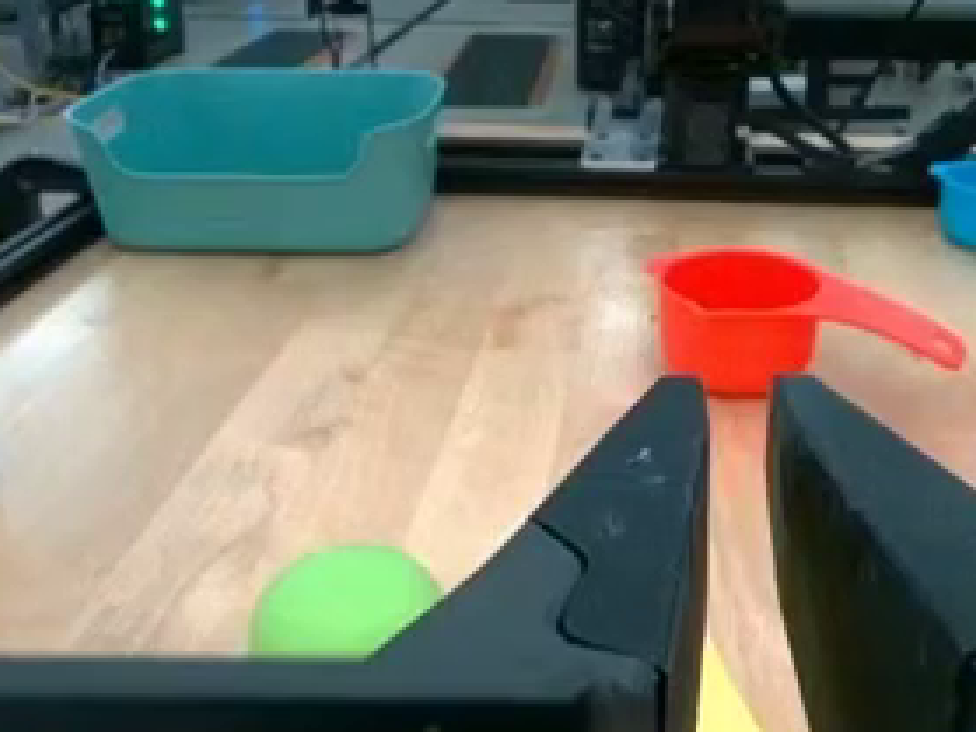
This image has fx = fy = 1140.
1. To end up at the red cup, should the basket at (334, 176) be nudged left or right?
right
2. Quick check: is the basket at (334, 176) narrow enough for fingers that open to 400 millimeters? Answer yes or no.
yes
